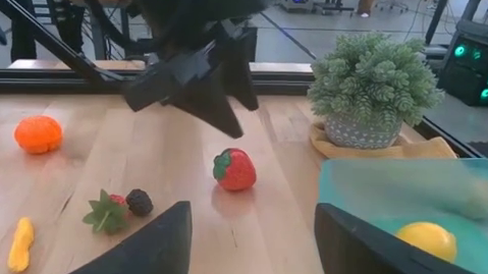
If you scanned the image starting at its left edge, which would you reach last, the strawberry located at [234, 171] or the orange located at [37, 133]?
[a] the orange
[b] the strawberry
b

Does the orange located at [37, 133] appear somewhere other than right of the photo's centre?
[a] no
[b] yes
b

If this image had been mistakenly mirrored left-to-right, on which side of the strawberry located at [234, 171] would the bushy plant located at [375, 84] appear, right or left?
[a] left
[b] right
a

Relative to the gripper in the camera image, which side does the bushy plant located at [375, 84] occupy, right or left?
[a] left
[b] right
b

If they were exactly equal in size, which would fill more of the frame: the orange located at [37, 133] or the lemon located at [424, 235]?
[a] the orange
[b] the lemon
b

